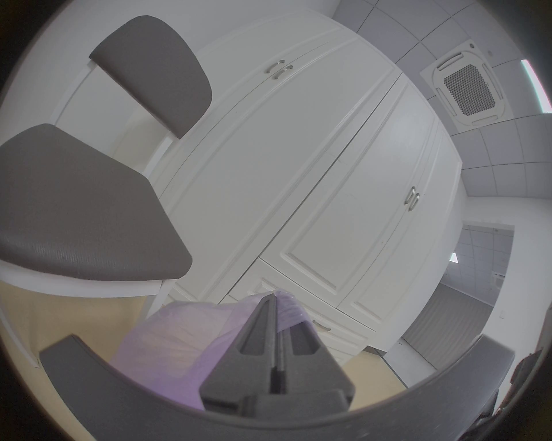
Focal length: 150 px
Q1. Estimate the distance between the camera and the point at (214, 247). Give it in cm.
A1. 47.4 cm

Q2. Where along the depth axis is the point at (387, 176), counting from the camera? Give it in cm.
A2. 51.2 cm

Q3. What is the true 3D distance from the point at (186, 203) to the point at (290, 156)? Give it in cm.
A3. 38.2 cm

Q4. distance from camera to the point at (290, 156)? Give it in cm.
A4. 46.9 cm

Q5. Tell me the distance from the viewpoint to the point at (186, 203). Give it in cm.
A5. 45.2 cm

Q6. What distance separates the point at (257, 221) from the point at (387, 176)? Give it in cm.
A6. 55.5 cm

